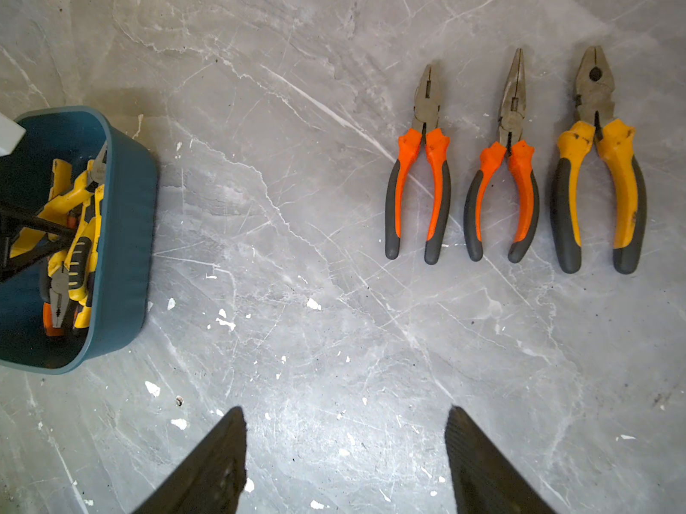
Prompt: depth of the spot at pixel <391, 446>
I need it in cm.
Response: 25.7

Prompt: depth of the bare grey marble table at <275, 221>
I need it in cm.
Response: 30.0

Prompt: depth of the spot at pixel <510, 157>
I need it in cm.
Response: 24.4

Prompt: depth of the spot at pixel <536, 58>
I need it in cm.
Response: 25.9

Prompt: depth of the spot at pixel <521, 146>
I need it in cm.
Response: 23.7

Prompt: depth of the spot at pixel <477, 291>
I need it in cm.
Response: 25.2

